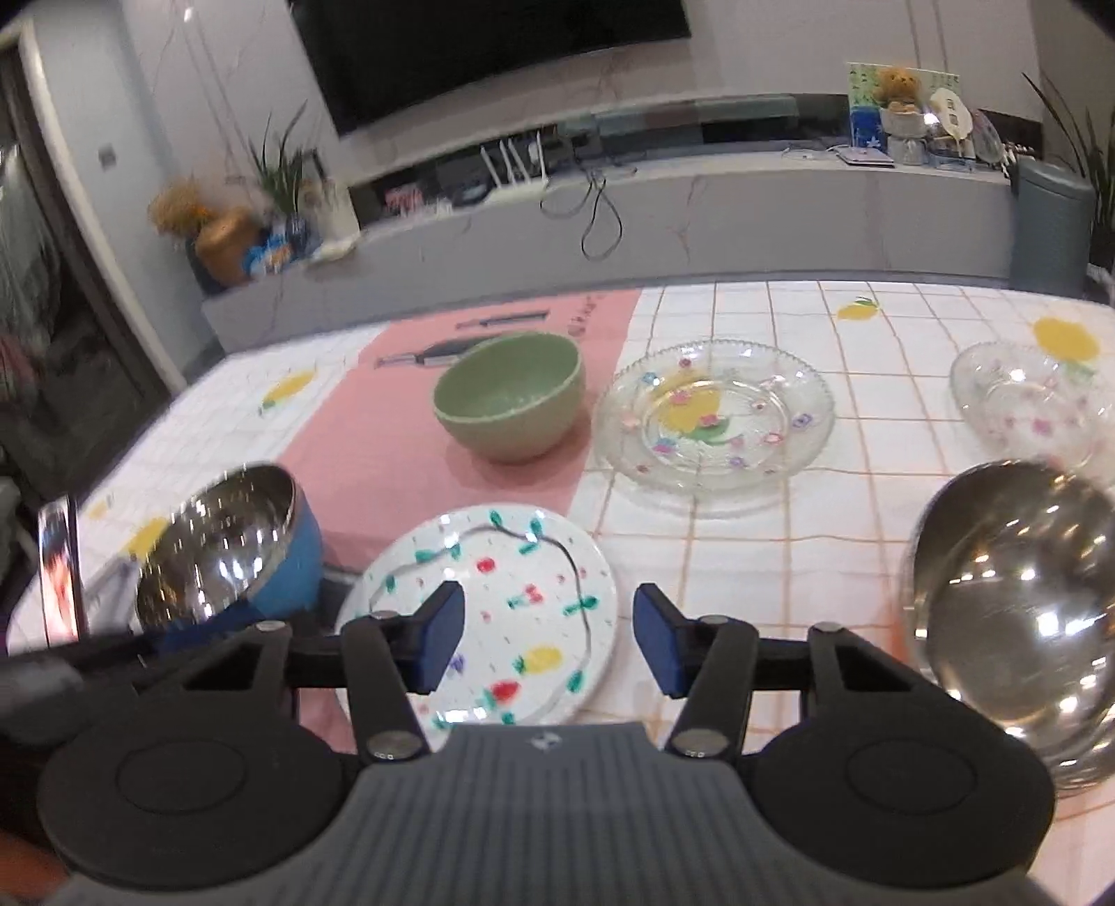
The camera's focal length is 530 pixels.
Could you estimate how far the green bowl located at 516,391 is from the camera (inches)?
13.7
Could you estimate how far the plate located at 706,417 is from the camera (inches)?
12.4
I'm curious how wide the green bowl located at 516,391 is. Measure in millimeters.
85
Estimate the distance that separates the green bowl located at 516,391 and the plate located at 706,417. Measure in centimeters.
12.5
